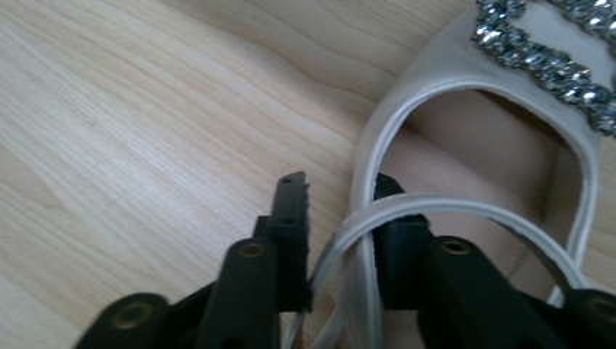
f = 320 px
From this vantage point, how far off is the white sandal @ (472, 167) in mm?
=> The white sandal @ (472, 167) sits about 132 mm away.
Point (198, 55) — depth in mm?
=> The camera is 134 mm from point (198, 55).
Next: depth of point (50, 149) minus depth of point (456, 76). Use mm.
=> It's 47 mm farther away.
